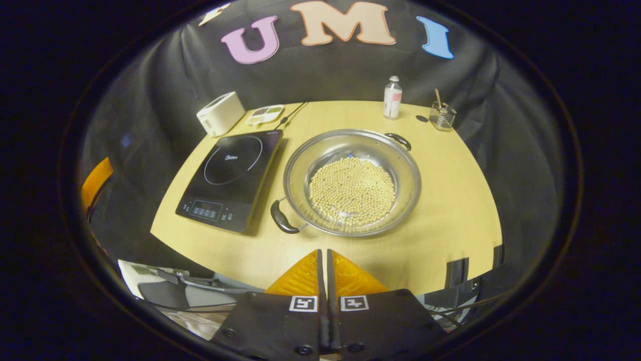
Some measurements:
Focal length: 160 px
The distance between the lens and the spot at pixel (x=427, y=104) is 56.8 centimeters.
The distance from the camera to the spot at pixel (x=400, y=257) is 25.6 centimeters.
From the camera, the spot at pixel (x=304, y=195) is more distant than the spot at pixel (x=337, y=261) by 25.0 centimeters.
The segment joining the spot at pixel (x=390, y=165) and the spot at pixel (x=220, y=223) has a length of 42.2 centimeters.
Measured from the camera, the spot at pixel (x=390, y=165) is 36.3 centimeters away.
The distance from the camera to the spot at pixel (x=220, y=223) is 29.3 centimeters.
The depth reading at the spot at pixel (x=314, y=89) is 61.5 centimeters.
